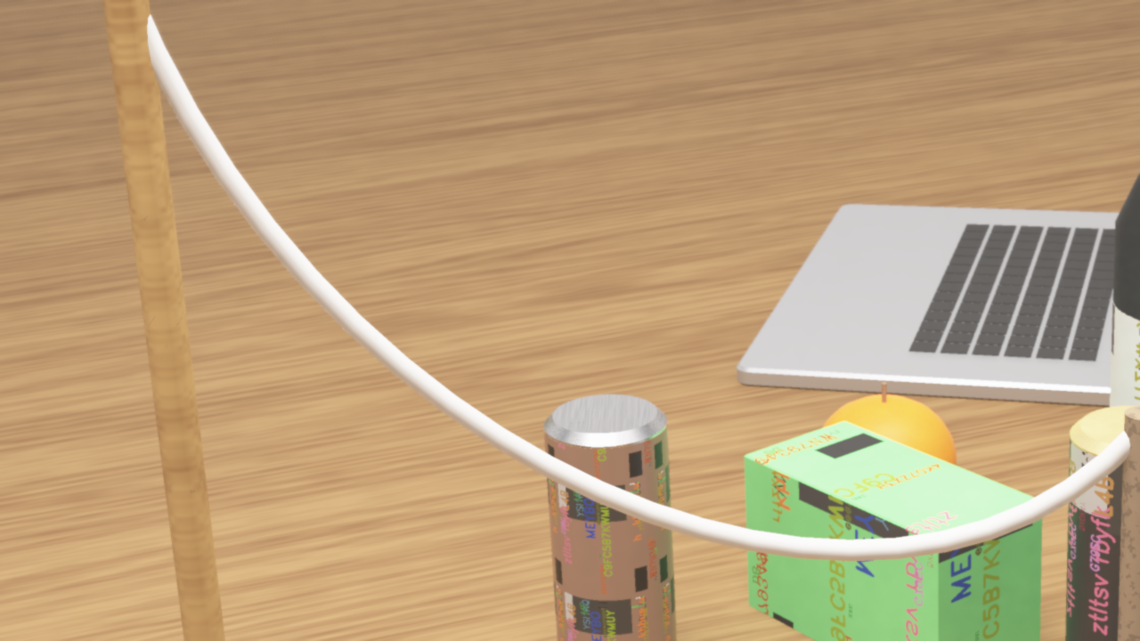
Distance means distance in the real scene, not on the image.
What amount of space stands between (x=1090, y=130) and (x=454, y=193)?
1.764 feet

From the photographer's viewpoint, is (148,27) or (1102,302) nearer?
(148,27)

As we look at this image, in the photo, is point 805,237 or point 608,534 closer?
point 608,534

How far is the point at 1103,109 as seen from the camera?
1906 mm

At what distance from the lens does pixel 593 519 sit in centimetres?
92.8

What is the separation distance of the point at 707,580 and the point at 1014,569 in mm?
177

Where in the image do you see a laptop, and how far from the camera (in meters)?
(948,307), 1.406 meters

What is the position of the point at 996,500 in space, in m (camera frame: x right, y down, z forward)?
(0.187, 0.079, 0.965)

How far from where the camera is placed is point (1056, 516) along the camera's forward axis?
1132 millimetres

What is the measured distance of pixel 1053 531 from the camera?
1.116m

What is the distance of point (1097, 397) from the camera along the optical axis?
4.151ft

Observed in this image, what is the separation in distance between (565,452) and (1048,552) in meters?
0.299

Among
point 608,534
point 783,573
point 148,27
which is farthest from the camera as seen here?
point 783,573

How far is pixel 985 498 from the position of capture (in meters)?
0.969

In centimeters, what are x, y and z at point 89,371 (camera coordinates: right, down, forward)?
(-31.0, 3.3, 142.0)

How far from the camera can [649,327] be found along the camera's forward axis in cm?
144.1

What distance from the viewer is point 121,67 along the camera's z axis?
2.338 ft

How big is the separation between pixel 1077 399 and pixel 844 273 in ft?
0.830
